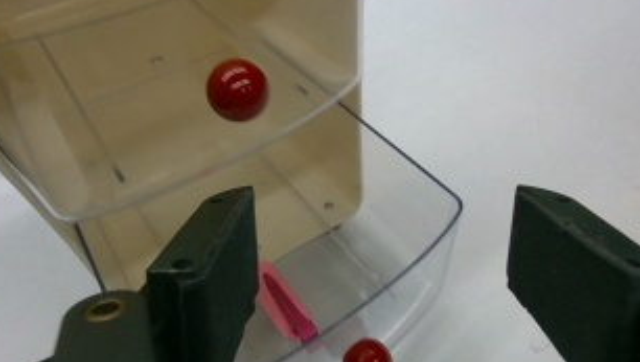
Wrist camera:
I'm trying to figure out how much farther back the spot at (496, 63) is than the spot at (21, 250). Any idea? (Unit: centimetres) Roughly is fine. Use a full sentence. Seen from the camera, the spot at (496, 63) lies further off than the spot at (21, 250) by about 10 cm.
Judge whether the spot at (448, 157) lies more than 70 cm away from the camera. no
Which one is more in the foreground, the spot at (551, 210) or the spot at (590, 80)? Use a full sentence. The nearer to the camera, of the spot at (551, 210) and the spot at (590, 80), is the spot at (551, 210).
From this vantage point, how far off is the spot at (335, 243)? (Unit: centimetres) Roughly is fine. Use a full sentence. From the look of it, the spot at (335, 243) is 26 cm from the camera.
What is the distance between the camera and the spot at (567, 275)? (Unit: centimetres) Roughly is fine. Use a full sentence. Seen from the camera, the spot at (567, 275) lies at a depth of 8 cm.
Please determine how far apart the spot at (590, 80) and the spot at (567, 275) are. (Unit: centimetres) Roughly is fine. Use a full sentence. The direct distance between the spot at (590, 80) and the spot at (567, 275) works out to 33 cm.
